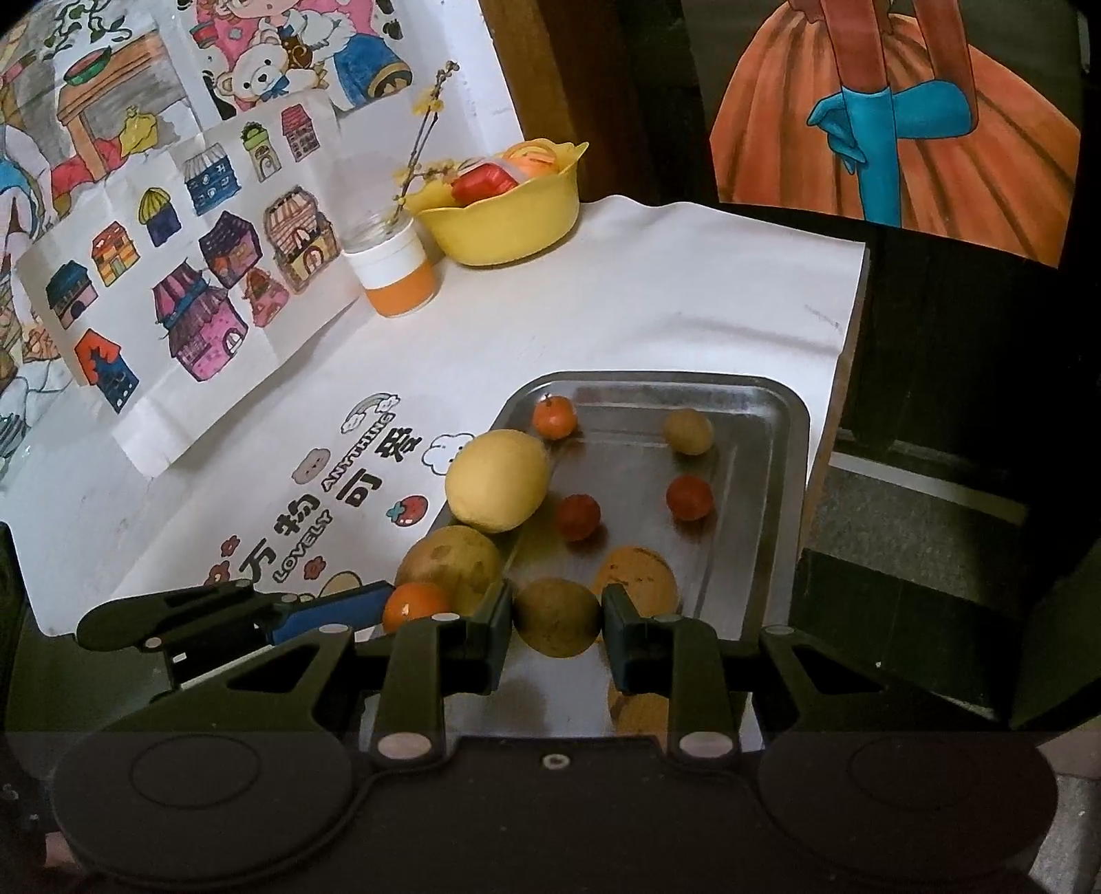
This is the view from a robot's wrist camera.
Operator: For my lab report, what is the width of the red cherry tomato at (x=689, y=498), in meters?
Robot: Approximately 0.024 m
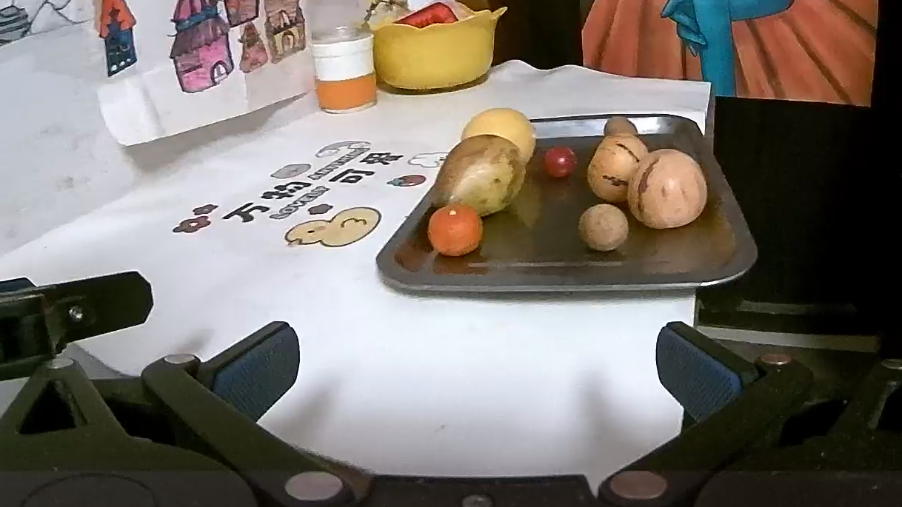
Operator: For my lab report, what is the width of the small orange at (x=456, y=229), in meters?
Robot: Approximately 0.032 m
